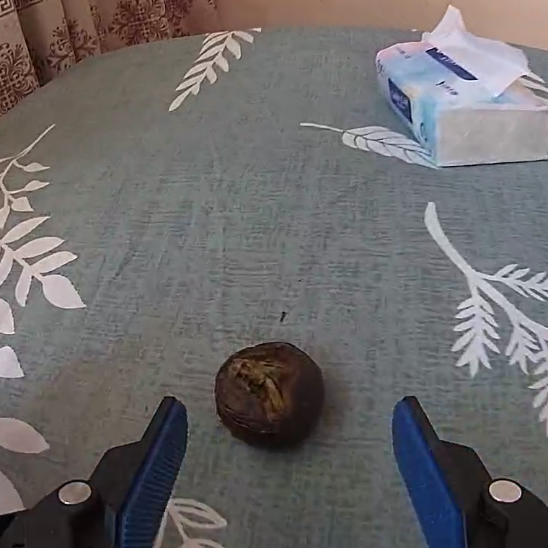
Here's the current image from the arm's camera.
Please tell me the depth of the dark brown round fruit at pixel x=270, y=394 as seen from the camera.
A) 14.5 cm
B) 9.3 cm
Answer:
A)
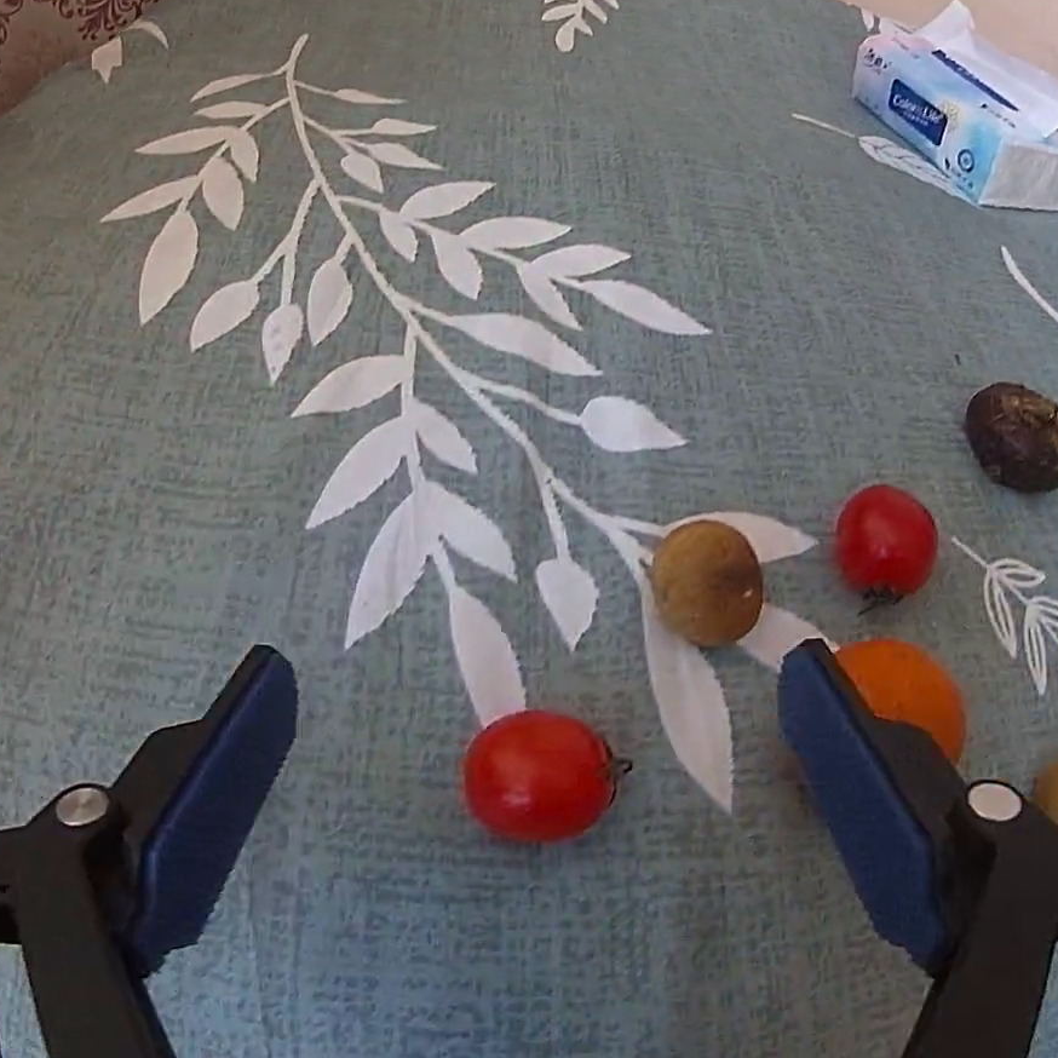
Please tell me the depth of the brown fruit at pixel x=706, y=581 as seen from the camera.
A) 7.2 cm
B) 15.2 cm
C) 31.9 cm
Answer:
B)
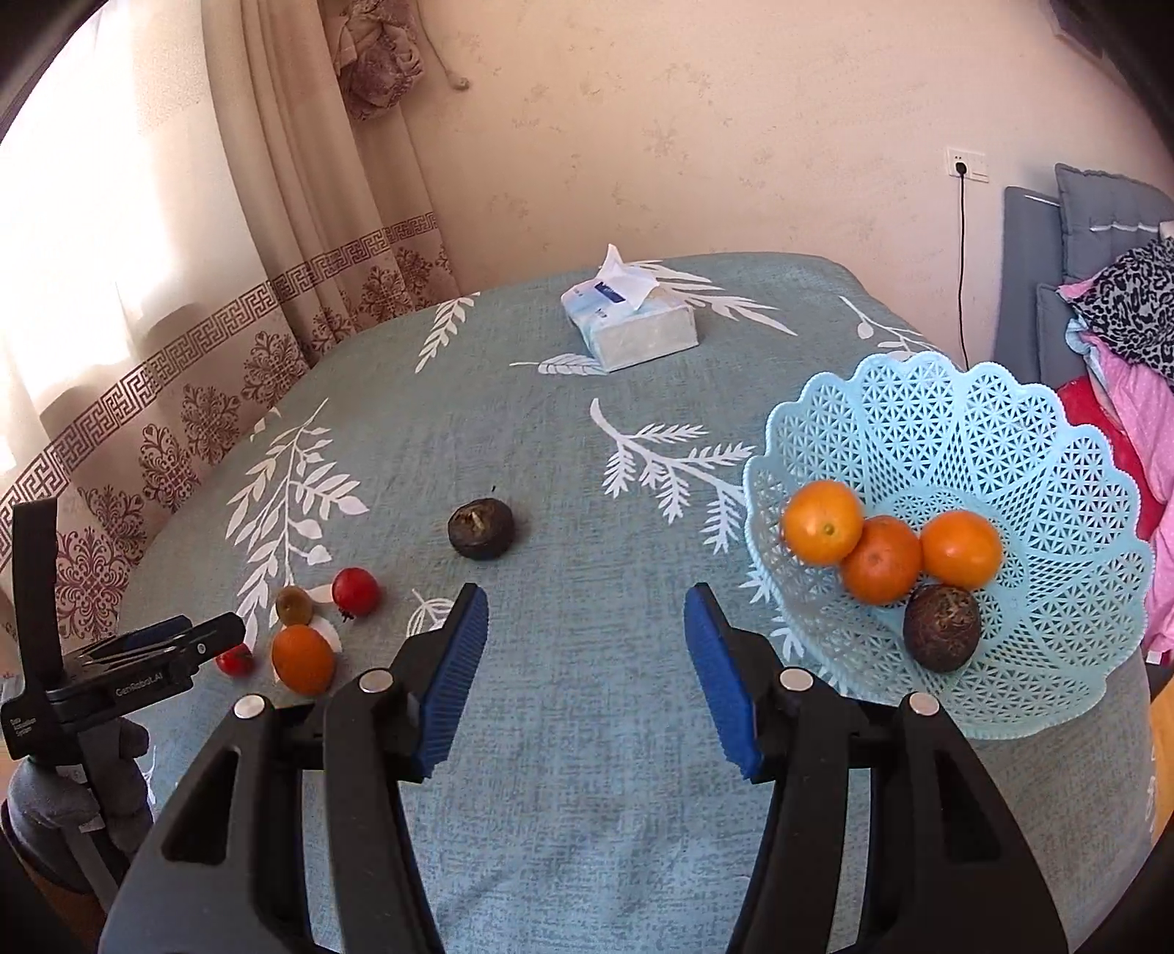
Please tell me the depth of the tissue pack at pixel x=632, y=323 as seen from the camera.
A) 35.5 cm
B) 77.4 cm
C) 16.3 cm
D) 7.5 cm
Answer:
A)
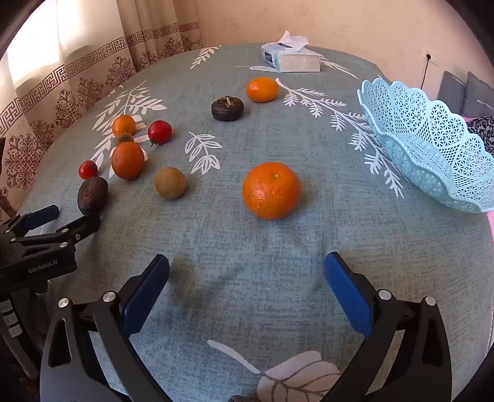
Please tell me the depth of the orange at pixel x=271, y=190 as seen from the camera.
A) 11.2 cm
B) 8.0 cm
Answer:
A)
